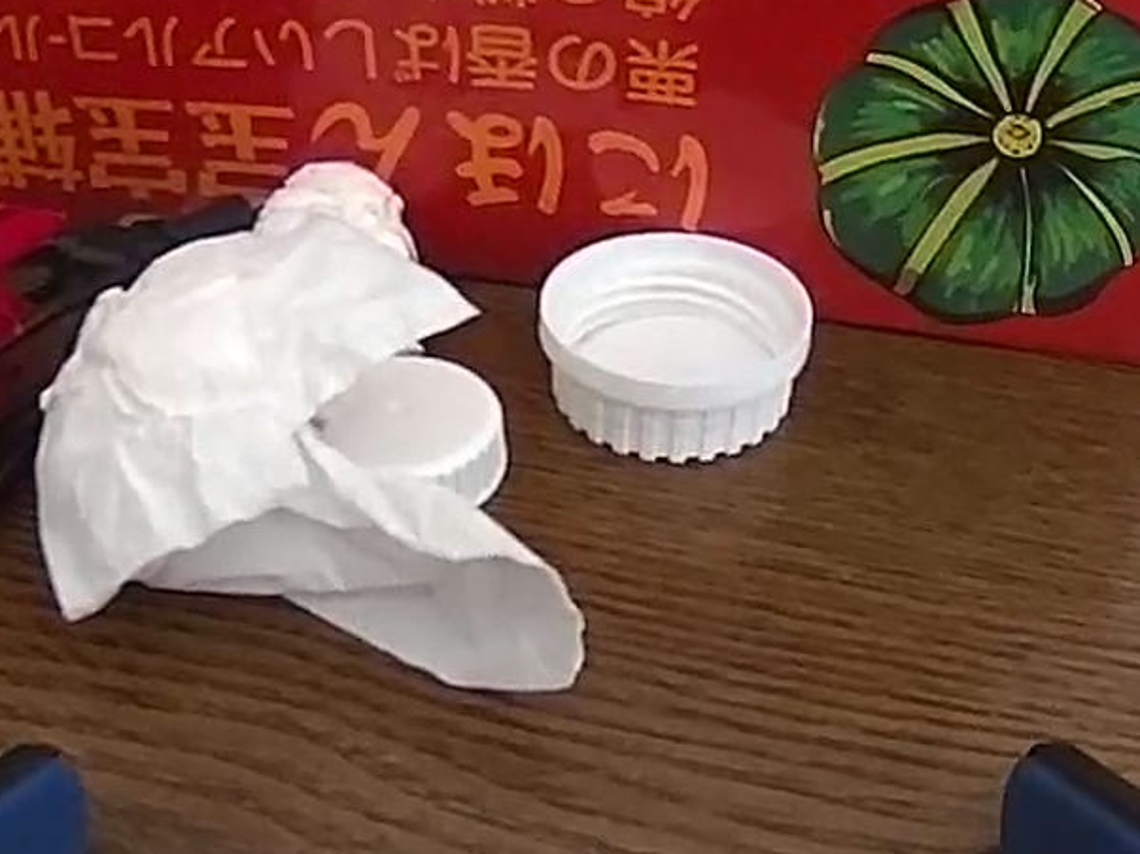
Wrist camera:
Which way must the large white lid at (672, 342) move to reach the red cardboard box at (467, 91), left or right?
a. right b. left
Answer:
b
is the large white lid at (672, 342) less than 0.09 m across
a. Yes b. No
Answer:
a
Image-space vertical direction needed to move the red cardboard box at (467, 91) onto the large white lid at (672, 342): up or down?
a. up b. down
Answer:
b
